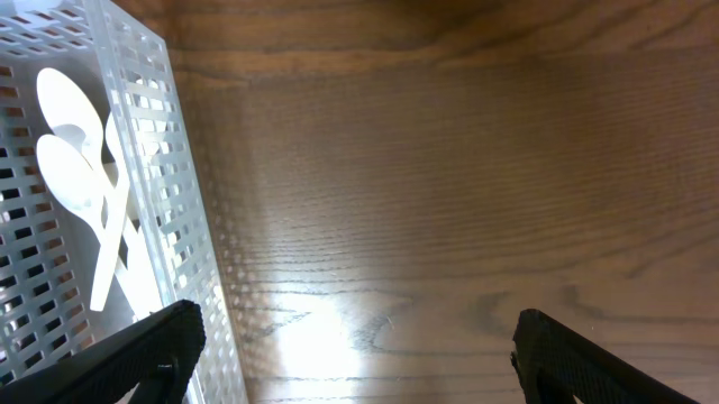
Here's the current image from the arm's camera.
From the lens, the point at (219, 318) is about 10.7 in away.
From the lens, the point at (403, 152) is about 10.8 in away.
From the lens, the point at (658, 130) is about 10.9 in away.
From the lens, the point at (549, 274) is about 11.6 in away.
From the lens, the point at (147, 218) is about 7.3 in away.
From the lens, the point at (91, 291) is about 11.1 in away.
